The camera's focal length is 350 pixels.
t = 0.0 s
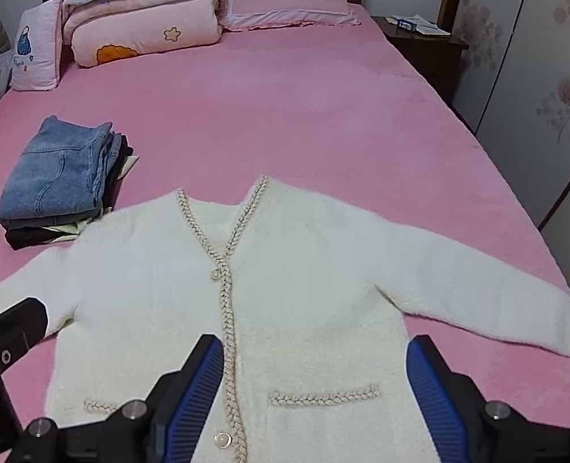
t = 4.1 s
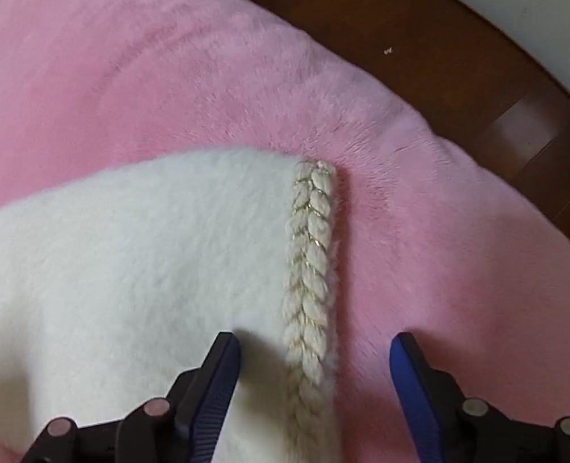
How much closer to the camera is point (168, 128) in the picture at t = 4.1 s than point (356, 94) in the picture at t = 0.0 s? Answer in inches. 30.8 in
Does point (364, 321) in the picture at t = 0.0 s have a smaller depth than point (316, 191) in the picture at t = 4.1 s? no
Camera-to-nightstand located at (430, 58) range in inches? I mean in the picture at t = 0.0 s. 62.9 in
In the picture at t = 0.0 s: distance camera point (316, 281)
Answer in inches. 21.1 in
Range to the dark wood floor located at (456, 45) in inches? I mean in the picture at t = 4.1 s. 27.1 in
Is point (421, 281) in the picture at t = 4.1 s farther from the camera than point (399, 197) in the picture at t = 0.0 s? no
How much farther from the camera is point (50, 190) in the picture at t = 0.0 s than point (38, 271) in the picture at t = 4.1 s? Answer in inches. 16.4 in
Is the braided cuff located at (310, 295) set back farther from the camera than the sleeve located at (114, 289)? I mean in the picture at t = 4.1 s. no
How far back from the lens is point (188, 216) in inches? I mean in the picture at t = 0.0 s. 24.7 in
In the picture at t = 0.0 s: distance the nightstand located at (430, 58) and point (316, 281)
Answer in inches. 64.6 in
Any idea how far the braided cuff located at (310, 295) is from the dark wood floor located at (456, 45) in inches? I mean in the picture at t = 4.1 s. 33.4 in
